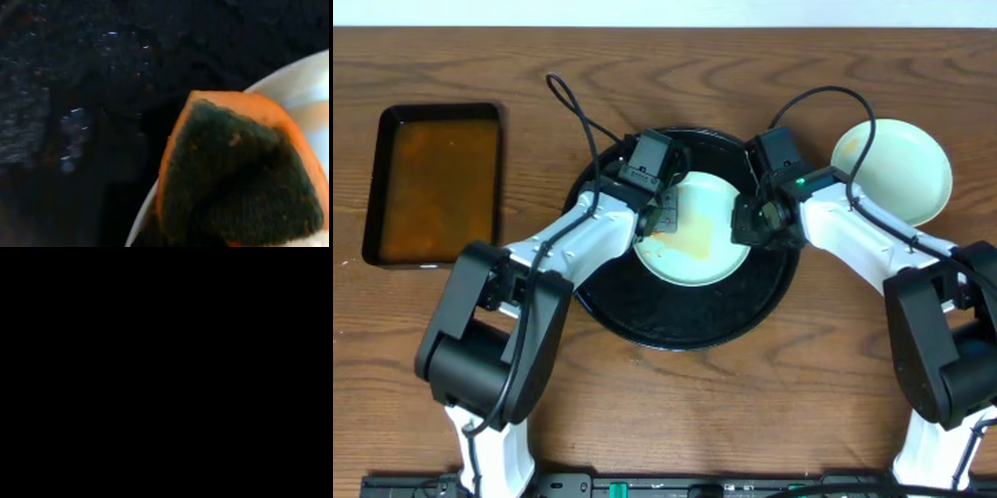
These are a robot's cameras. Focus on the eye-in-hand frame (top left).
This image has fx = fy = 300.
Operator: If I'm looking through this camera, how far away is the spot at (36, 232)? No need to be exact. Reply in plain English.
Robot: 11 cm.
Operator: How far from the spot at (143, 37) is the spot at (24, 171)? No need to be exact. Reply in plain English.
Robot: Best guess: 6 cm.
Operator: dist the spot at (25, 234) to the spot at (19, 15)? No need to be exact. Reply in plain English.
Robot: It's about 8 cm.
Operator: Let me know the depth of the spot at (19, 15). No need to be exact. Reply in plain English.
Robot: Roughly 11 cm from the viewpoint.
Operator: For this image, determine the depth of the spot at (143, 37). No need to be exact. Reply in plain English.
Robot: Roughly 11 cm.
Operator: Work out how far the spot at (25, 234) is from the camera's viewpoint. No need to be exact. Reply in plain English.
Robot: Looks like 11 cm.
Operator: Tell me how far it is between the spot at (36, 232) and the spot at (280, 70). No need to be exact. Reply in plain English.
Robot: That's roughly 11 cm.
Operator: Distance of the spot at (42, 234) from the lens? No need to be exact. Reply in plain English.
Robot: Depth: 11 cm.
